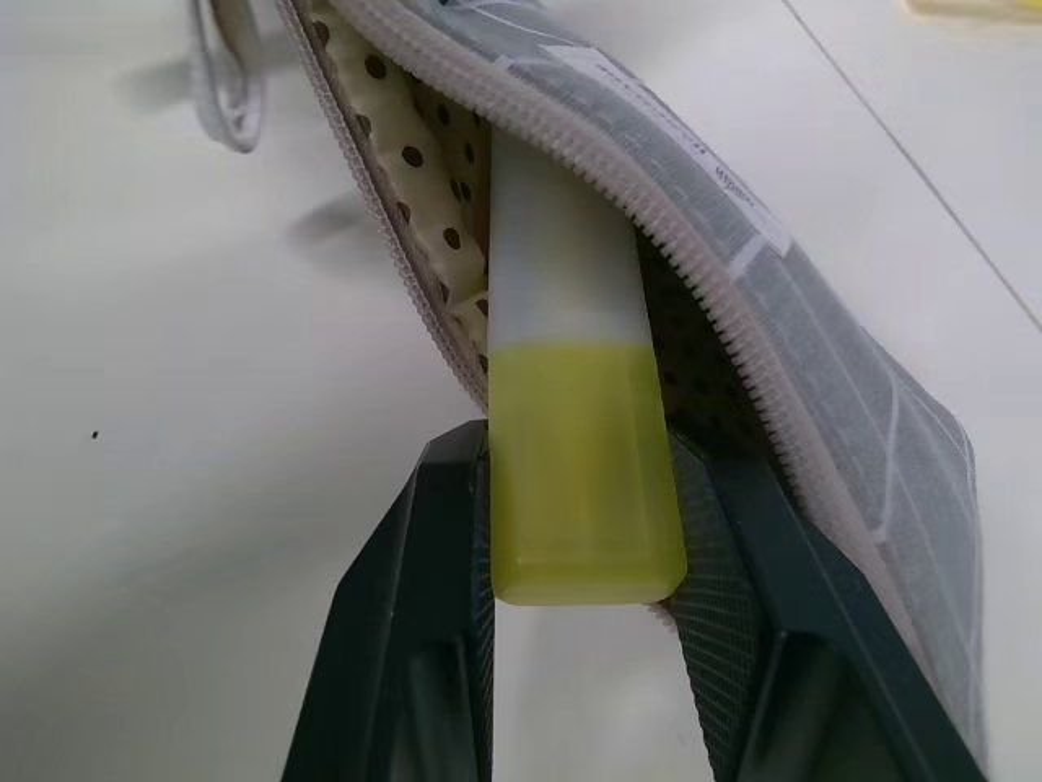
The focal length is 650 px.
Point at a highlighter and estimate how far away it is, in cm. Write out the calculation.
Location: (570, 408)
Opposite edges: (489, 368), (657, 364)
Size in the image = √((657 - 489)² + (368 - 364)²) = 168 px
Physical size ≈ 2.4 cm
Distance = focal length · physical size / size in the image = 650 · 2.4 / 168 = 9.3 cm
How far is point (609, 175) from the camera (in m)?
0.077
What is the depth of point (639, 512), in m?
0.079
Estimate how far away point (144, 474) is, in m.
0.138
